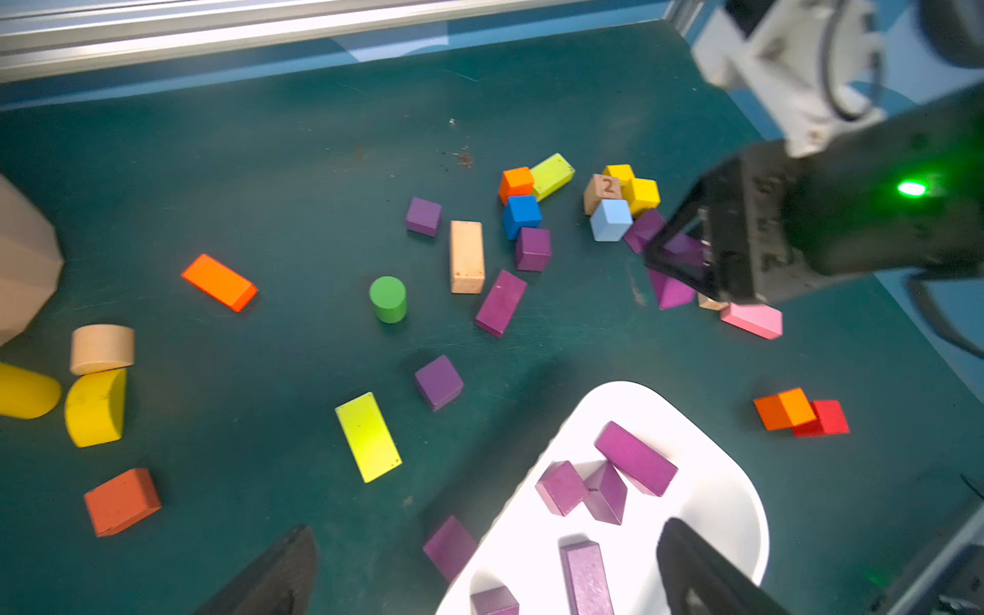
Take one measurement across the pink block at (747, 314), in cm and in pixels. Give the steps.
Physical size ≈ 6.3 cm
Endpoints: (728, 306), (782, 328)
Size in the image = √((782 - 728)² + (328 - 306)²) = 58 px
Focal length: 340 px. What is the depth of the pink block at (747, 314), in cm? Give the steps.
Depth = focal length · physical size / size in the image = 340 · 6.3 / 58 = 36.9 cm
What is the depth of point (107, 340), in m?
0.258
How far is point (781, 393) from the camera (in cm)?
36.4
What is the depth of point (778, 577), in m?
0.301
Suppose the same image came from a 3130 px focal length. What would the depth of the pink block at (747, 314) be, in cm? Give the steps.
Depth = focal length · physical size / size in the image = 3130 · 6.3 / 58 = 340.0 cm
